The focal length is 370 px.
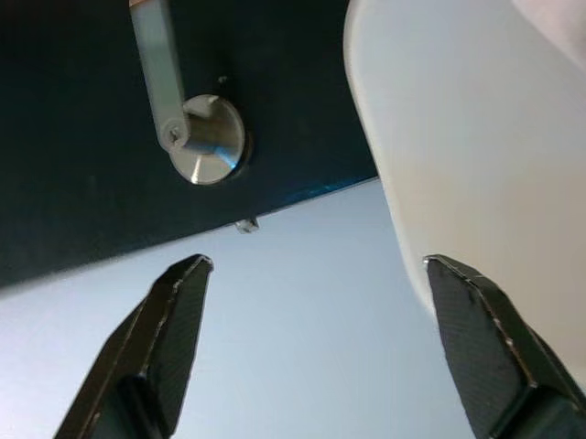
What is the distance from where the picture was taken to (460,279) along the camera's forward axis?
3.55 inches

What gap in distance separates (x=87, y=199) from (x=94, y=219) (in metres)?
0.019

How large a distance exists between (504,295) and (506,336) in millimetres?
11

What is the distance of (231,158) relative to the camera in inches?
10.79

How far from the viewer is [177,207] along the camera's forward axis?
30.5cm

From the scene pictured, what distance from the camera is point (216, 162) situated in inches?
10.84

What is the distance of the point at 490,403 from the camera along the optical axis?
76 millimetres

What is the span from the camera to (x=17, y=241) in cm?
36.2

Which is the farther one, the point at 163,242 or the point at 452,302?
the point at 163,242

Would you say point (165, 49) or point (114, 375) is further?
point (165, 49)

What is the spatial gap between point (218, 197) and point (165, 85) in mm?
88

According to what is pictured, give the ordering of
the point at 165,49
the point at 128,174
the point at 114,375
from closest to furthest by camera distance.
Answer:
1. the point at 114,375
2. the point at 165,49
3. the point at 128,174

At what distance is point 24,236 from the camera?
14.10 inches

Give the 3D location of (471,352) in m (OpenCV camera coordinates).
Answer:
(0.039, 0.030, 0.084)

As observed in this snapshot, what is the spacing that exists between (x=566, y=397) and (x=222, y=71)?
271mm

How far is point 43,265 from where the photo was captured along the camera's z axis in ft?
1.187

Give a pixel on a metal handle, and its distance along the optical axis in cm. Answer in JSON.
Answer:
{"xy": [206, 147], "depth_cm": 27.0}

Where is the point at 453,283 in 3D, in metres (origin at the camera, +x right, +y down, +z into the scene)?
(0.039, 0.016, 0.094)
